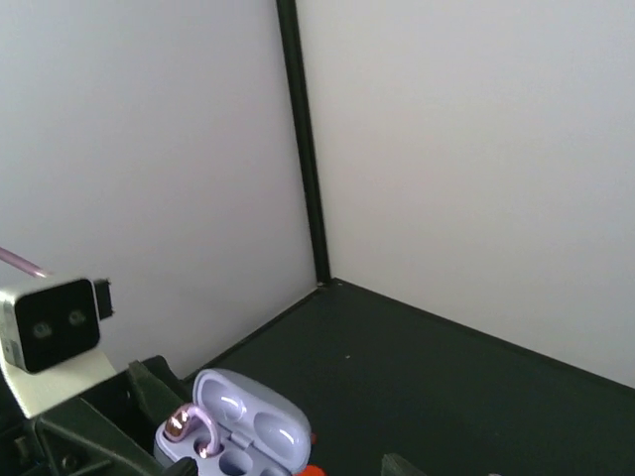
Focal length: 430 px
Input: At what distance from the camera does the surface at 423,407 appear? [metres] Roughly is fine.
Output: It's about 0.69 m away.
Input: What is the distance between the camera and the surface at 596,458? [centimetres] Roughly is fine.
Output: That's 59 cm.
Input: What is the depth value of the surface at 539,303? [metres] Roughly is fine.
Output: Roughly 0.75 m from the viewpoint.
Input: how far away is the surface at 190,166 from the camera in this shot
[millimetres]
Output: The surface at 190,166 sits about 777 mm away.
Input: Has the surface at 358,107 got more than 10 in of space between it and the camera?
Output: Yep
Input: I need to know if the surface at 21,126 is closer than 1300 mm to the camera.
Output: Yep
